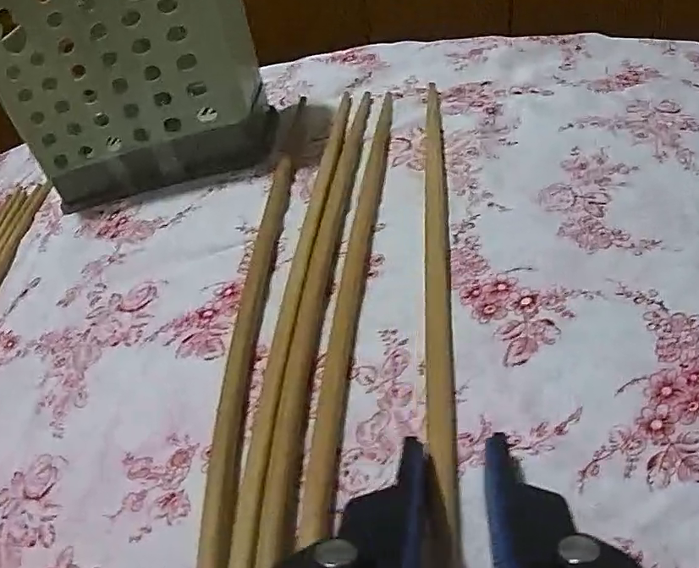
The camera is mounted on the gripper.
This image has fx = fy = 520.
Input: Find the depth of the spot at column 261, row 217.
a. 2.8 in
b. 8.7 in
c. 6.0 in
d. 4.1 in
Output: b
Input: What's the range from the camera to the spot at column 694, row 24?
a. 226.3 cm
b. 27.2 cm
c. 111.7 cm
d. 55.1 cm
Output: c
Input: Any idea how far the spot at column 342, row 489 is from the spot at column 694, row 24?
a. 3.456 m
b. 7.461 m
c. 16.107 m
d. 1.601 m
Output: d
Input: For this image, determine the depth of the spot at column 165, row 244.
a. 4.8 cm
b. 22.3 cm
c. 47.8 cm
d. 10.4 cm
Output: b
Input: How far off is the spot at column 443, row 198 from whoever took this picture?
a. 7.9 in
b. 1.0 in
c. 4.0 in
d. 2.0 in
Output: a
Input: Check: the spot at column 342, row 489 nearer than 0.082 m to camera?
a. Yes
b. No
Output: b
